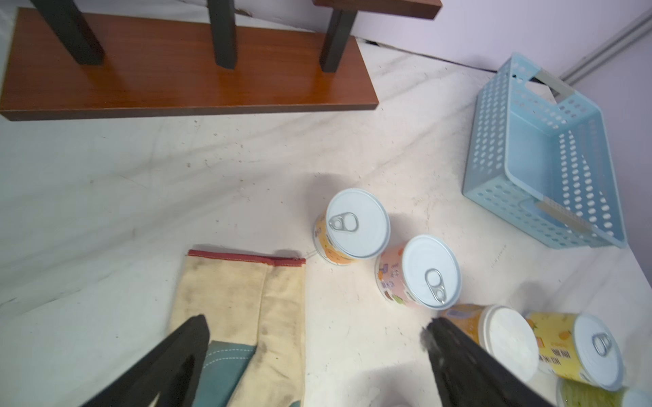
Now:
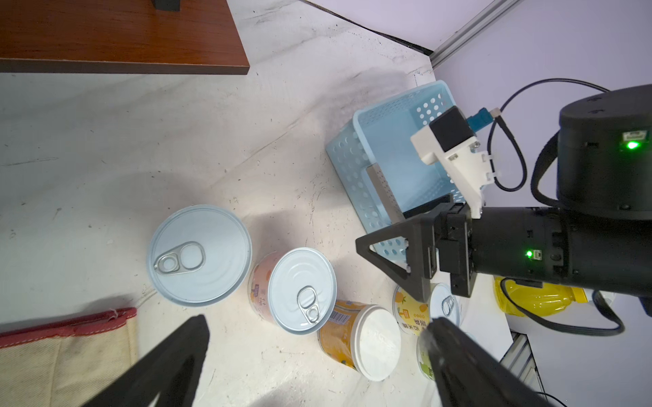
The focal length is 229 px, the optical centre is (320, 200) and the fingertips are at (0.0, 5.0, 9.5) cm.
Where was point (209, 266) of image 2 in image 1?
[361, 232]
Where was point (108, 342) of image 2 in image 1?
[292, 274]
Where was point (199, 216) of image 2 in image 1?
[355, 196]
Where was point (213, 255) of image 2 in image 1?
[363, 225]
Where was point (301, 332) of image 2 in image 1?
[430, 307]
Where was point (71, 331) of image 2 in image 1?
[272, 262]
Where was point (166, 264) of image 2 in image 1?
[336, 224]
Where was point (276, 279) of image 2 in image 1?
[408, 255]
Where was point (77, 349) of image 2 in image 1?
[276, 273]
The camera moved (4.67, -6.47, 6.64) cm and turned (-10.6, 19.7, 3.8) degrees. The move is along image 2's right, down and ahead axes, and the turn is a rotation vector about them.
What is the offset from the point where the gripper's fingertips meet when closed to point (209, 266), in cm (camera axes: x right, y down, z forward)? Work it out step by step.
Match in image 1: (361, 232)
Lens distortion: small
With the camera's turn undone = (361, 232) rotated by (10.6, -19.7, -3.8) degrees = (282, 189)
Disparity in y = 189 − 266 = -77 px
Pixels from centre = 189 − 200 = -11 px
Depth = (focal length × move down − pixels from centre × move ahead) / disparity = (229 × (-6.47) − (-11) × 6.64) / (-77) = (-1481.63 − (-73.04)) / (-77) = -1408.59 / (-77) = 18.3 cm
Right of the camera ≈ -8.9 cm
Down from the camera ≈ 4.9 cm
Offset = (right, down, depth) − fingertips = (-8.9, 4.9, 18.3) − (0.0, 5.0, 9.5) = (-8.9, -0.1, 8.8) cm
Between the fingers? no
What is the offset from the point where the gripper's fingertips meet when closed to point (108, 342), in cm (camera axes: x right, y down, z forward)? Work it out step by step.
Match in image 1: (292, 274)
Lens distortion: small
With the camera's turn undone = (292, 274) rotated by (10.6, -19.7, -3.8) degrees = (212, 239)
Disparity in x = 212 − 108 = 104 px
Pixels from centre = 212 − 320 = -108 px
Depth = (focal length × move right − pixels from centre × move ahead) / disparity = (229 × 4.67 − (-108) × 6.64) / 104 = (1069.43 − (-717.12)) / 104 = 1786.55 / 104 = 17.2 cm
Right of the camera ≈ -15.9 cm
Down from the camera ≈ 10.0 cm
Offset = (right, down, depth) − fingertips = (-15.9, 10.0, 17.2) − (0.0, 5.0, 9.5) = (-15.9, 5.0, 7.7) cm
Between the fingers? no
